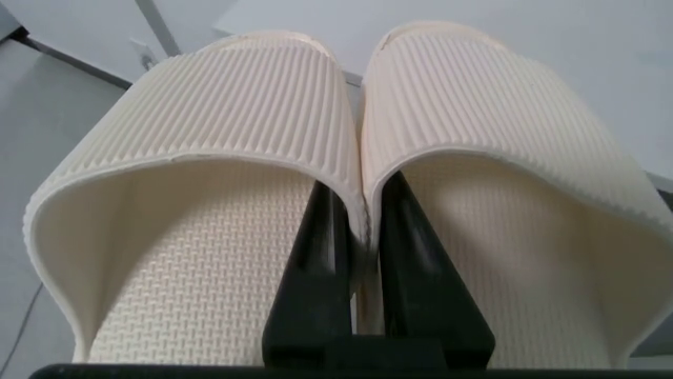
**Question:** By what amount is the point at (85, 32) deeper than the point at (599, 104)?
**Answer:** Around 0.431 m

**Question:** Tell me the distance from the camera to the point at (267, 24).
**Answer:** Around 0.462 m

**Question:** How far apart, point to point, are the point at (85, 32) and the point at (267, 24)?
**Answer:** Around 0.558 m

